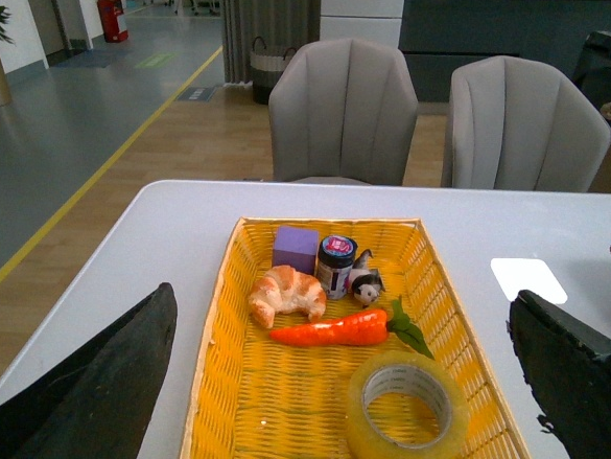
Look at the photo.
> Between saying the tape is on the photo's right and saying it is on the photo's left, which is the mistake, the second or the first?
The second.
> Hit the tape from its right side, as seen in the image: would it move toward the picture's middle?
Yes.
